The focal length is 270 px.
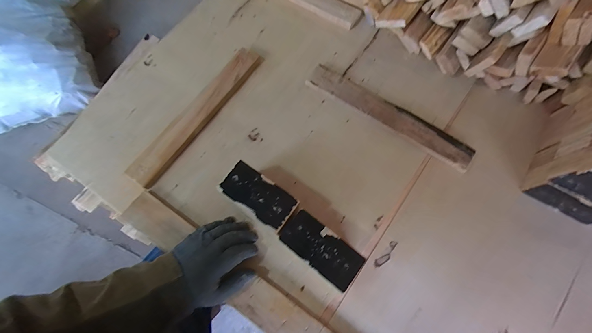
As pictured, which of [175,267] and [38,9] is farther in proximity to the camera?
[38,9]

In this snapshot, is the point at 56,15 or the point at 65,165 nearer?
the point at 65,165

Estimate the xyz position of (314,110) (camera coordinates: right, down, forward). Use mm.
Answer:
(39, -115, 558)

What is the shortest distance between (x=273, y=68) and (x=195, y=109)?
7.43 inches

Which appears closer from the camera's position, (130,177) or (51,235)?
(130,177)

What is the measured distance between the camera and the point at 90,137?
0.541 meters

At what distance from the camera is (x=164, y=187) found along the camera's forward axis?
19.99 inches

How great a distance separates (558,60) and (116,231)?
1393 millimetres

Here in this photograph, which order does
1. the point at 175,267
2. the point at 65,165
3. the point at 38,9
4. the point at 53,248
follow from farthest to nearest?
the point at 38,9
the point at 53,248
the point at 65,165
the point at 175,267

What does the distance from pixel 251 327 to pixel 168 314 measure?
708 millimetres

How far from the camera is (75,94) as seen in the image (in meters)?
1.141

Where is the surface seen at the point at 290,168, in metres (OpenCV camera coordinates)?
(-0.011, 0.004, 0.519)

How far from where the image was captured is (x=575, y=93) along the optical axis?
18.57 inches

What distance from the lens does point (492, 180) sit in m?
0.498

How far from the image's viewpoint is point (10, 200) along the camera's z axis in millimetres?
1130

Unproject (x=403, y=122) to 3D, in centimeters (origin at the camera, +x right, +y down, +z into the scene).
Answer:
(20.9, -8.6, 52.6)

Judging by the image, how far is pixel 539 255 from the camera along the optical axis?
463 millimetres

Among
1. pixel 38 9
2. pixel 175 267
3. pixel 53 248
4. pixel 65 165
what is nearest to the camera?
pixel 175 267

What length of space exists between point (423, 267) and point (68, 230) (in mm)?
1312

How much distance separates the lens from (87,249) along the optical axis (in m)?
1.080

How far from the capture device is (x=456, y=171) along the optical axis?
19.73 inches

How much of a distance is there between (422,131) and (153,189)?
1.703 feet

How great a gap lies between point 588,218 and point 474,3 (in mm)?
411
